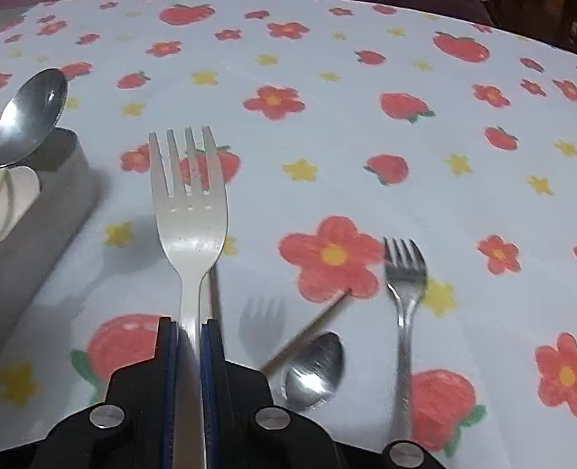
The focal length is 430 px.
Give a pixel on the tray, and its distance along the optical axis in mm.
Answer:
[50,237], 258 mm

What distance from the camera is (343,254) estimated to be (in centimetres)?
28.4

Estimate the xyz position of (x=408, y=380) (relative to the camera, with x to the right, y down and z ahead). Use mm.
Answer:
(70, 80, 226)

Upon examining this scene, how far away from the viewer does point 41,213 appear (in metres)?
0.245

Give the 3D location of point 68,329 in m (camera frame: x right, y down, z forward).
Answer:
(-0.135, 0.061, 0.239)

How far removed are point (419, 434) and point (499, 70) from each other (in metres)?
0.440

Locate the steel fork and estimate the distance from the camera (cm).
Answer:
[403, 307], 25.7 cm

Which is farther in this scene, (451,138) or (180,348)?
(451,138)

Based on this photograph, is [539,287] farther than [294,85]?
No

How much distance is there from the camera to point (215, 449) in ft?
0.250

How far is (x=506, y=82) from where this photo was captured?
44.4 cm

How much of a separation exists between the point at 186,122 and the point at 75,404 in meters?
0.261

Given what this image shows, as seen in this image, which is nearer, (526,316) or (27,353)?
(27,353)

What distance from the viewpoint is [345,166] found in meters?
0.339

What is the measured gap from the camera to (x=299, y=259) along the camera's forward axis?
0.923ft

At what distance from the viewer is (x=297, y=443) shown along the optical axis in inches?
2.96

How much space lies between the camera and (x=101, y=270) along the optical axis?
26.9cm

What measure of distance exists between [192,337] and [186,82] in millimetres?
364

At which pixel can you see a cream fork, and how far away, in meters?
(188, 211), 0.144 meters

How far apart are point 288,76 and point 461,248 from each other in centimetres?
25.2
